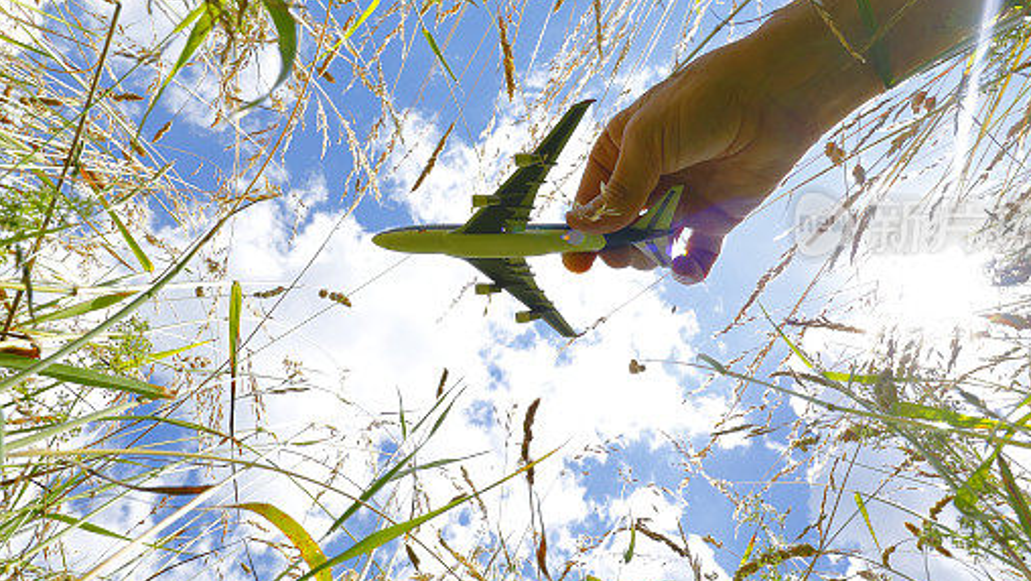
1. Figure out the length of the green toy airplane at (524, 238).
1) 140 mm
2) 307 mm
1
